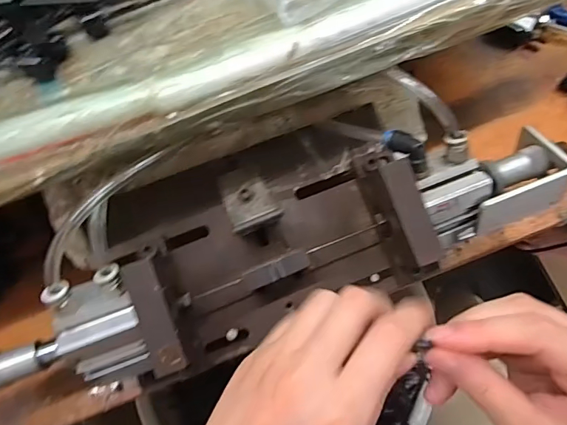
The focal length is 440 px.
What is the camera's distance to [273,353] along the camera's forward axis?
0.200 metres

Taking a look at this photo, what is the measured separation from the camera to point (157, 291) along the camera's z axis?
0.886ft

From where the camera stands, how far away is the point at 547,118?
41.0 centimetres

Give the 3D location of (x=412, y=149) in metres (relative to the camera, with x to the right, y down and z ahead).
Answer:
(0.085, -0.041, 0.288)

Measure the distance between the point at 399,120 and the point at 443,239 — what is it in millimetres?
116

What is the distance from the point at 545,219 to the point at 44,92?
1.305 ft

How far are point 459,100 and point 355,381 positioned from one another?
13.19 inches

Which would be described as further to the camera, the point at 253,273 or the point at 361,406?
the point at 253,273

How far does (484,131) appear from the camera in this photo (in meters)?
0.414

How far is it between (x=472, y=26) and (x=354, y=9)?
0.083 metres

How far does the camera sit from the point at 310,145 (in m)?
0.353

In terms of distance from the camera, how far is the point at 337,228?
346mm

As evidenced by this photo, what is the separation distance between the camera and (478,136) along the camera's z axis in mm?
415

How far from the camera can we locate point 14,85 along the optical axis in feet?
0.946

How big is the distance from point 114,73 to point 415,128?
238 mm

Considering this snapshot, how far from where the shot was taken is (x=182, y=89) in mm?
261

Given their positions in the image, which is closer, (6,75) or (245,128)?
(6,75)

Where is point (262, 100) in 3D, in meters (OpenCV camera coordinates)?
(-0.013, -0.070, 0.278)

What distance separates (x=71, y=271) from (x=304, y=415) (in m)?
0.177

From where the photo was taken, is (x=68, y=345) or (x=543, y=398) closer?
(x=543, y=398)

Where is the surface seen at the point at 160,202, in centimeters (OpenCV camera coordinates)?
(-9.7, -0.8, 35.7)

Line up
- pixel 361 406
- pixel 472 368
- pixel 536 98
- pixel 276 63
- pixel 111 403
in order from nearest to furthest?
pixel 361 406, pixel 472 368, pixel 276 63, pixel 111 403, pixel 536 98

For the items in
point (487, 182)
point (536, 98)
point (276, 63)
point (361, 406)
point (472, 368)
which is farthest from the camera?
point (536, 98)
